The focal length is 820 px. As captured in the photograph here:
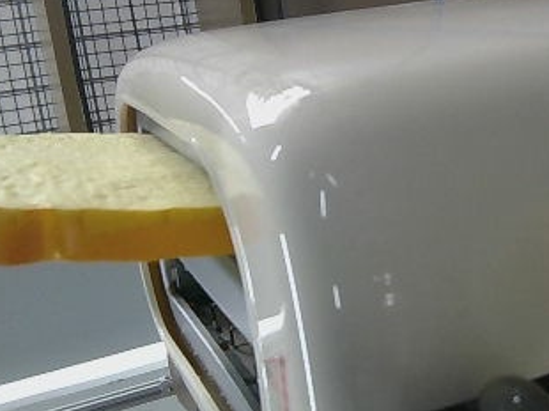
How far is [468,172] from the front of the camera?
0.509 ft

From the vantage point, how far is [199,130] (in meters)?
0.195

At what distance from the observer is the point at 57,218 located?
19.7 centimetres

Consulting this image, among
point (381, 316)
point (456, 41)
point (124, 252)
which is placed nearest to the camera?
point (381, 316)

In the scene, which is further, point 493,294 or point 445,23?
point 445,23

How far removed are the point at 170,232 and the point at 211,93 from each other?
0.036m

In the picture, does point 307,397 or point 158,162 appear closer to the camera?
point 307,397

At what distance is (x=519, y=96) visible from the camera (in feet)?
0.538

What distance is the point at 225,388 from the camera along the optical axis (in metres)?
0.260

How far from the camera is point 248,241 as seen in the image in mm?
170

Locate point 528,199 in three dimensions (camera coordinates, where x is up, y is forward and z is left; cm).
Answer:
(0.1, 15.6, -5.0)

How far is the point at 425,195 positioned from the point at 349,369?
3.6 centimetres

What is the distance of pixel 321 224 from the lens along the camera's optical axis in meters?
0.154

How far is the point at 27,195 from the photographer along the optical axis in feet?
0.665

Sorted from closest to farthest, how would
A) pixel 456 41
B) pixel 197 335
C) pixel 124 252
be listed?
1. pixel 456 41
2. pixel 124 252
3. pixel 197 335

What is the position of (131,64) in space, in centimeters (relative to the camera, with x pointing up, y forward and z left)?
(4.5, 26.8, 4.5)

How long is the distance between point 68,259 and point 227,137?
0.052m

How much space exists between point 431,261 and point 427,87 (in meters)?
0.036

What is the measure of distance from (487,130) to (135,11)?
72.0cm

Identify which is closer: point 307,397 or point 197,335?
point 307,397

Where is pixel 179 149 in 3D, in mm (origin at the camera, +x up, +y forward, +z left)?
(16, 240, 27)

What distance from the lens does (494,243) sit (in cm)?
15.4

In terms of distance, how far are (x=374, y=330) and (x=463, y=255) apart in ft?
0.072
